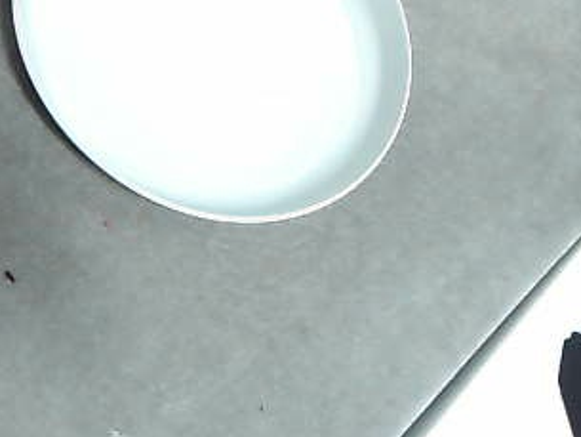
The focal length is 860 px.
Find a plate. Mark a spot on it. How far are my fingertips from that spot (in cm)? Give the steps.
Where the fingertips would meet: at (249, 359), depth ≈ 12.3 cm
Plate: at (218, 54), depth ≈ 39.6 cm
Forward = object depth - fingertip depth = 39.6 - 12.3 = 27.3 cm
Right of the fingertips ≈ -1.2 cm
Down from the fingertips ≈ -7.4 cm
Straight-line distance = sqrt(forward^2 + right^2 + down^2) = sqrt(27.3^2 + (-1.2)^2 + (-7.4)^2) = 28.3 cm
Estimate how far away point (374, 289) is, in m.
0.391
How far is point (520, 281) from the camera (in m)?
0.421
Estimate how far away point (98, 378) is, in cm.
33.4
